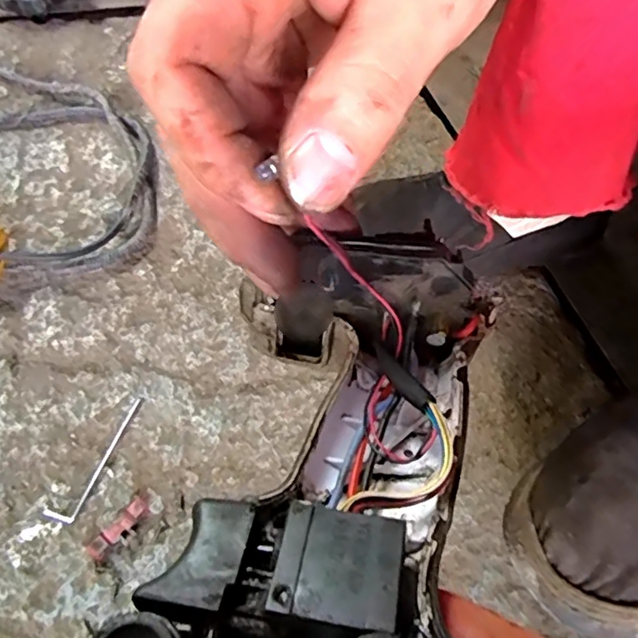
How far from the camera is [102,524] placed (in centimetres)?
34.4

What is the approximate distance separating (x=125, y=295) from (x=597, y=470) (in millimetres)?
339

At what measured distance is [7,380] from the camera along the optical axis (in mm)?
392

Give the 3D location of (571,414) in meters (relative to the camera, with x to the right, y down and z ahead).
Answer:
(0.179, 0.068, 0.405)

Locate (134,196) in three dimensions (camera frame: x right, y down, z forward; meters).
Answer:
(-0.150, -0.100, 0.468)

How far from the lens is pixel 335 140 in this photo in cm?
13.6

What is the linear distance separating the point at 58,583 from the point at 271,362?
0.607 feet

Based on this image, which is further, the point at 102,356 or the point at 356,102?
the point at 102,356

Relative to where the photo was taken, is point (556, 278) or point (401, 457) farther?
point (556, 278)

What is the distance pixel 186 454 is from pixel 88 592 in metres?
0.093

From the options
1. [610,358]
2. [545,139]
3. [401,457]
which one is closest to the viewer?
[401,457]

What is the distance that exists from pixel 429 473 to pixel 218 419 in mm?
244

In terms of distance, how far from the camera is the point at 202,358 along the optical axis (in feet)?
1.347

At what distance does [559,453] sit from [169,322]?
27.7cm

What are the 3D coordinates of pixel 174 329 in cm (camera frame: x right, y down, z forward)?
(-10.6, 0.8, 42.2)

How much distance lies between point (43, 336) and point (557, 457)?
0.353 m

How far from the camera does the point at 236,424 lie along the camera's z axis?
384 mm

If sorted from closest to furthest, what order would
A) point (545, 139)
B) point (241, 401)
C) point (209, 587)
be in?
1. point (209, 587)
2. point (545, 139)
3. point (241, 401)

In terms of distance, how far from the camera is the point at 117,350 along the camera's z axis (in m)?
0.410

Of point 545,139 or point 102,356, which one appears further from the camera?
point 102,356

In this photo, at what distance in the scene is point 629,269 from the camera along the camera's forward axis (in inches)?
19.38

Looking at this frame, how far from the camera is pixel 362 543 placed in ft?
0.429

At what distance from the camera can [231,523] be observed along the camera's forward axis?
0.136 meters
